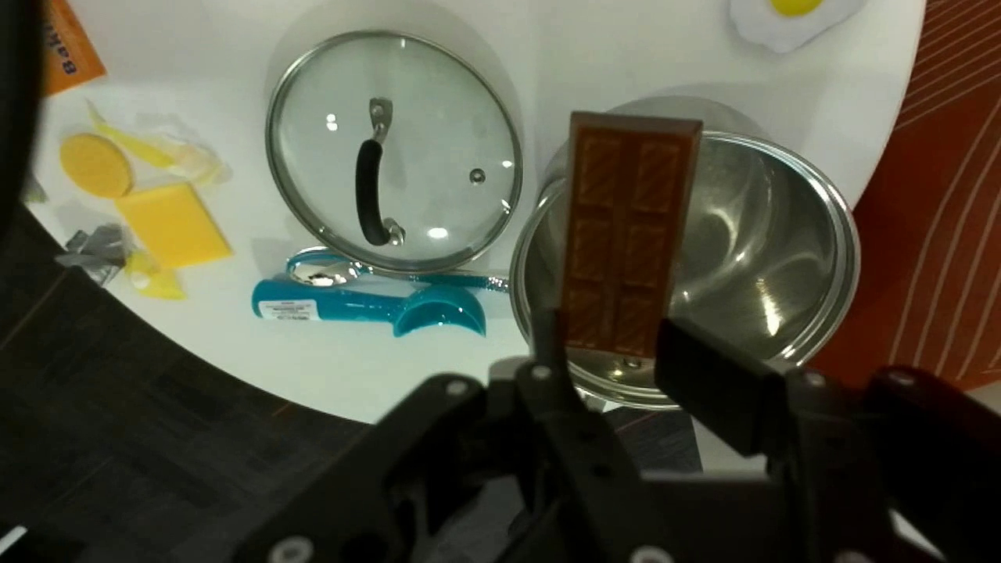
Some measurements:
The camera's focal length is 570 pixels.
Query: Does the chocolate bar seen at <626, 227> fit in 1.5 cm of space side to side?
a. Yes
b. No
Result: b
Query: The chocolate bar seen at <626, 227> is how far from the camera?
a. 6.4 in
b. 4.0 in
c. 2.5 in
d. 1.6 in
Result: a
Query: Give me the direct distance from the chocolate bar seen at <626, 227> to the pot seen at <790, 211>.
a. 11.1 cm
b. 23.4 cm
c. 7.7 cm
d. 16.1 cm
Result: b
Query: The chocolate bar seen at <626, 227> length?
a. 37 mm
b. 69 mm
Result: b
